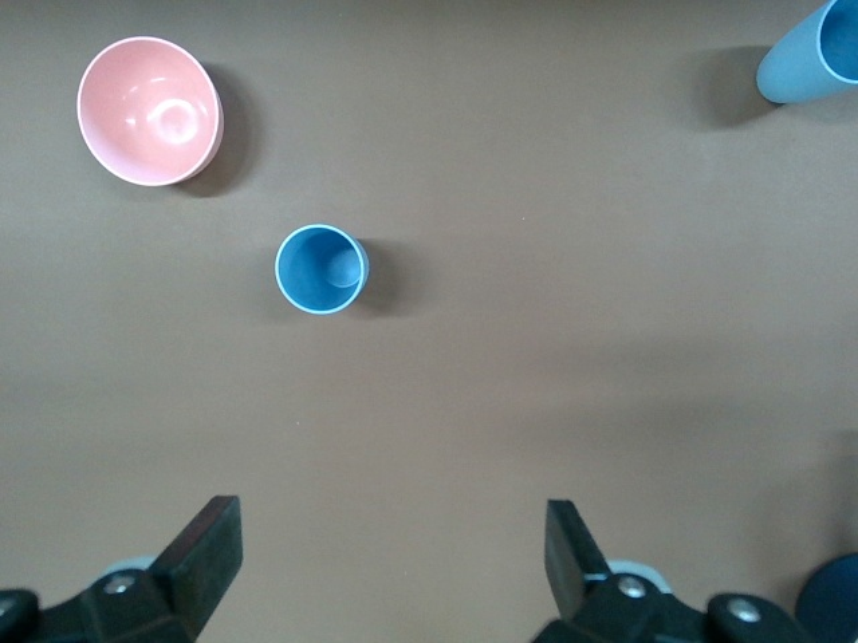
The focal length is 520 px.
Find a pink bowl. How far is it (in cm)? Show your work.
Pixel: (150, 114)
Endpoints: (82, 133), (214, 89)
Size in pixels = sqrt((214 - 82)^2 + (133 - 89)^2) = 139 px
Real size ≈ 13.1 cm
Distance from the camera = focal length * real size / size in pixels = 520 * 13.1 / 139 = 49.0 cm
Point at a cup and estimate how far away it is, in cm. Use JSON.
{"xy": [319, 264], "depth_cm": 55.0}
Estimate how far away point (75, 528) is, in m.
0.61
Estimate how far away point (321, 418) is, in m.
0.59
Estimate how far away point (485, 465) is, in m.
0.59
